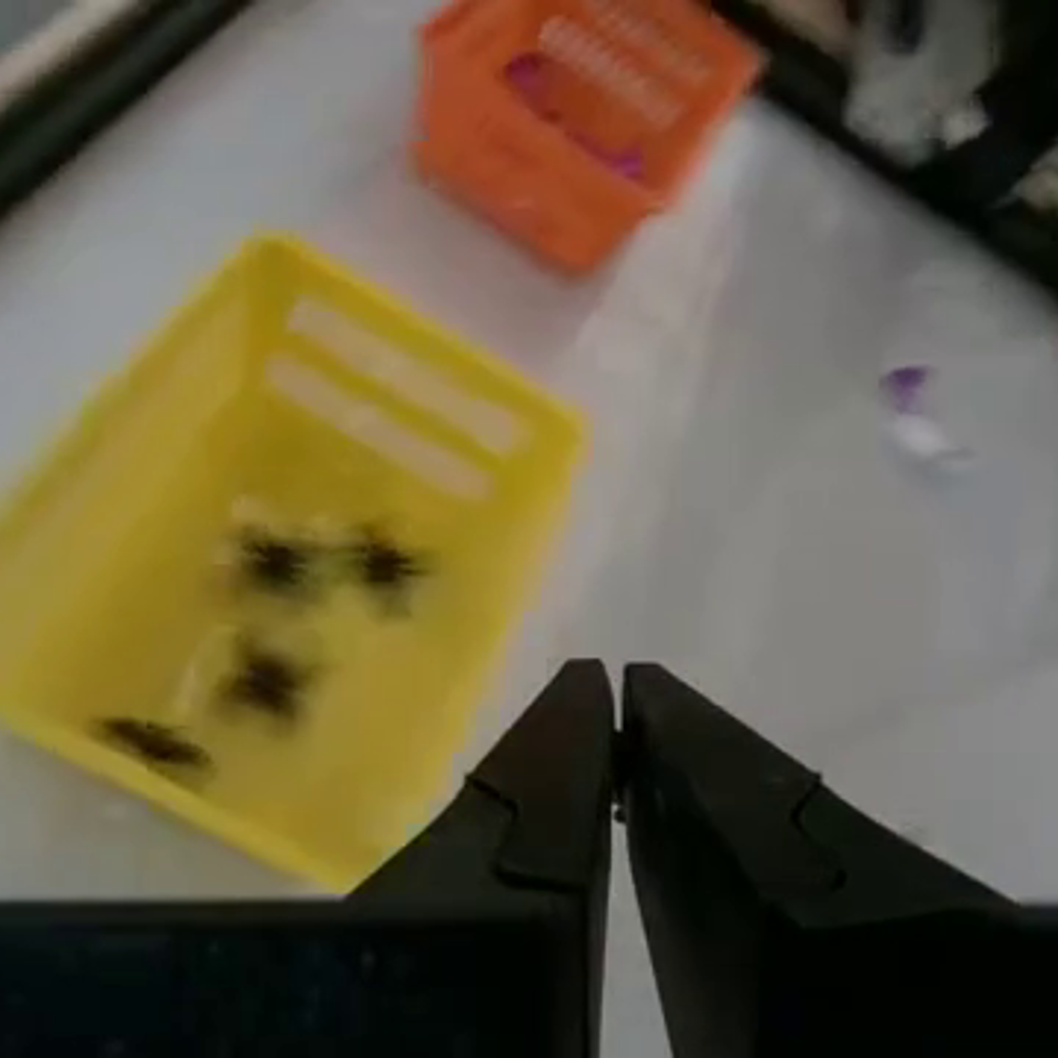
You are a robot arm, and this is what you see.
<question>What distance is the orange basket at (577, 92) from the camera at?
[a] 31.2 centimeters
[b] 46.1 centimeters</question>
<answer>b</answer>
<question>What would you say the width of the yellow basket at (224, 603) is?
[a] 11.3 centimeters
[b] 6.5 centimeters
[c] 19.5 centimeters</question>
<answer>a</answer>
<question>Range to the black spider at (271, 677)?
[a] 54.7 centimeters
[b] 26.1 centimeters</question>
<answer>b</answer>
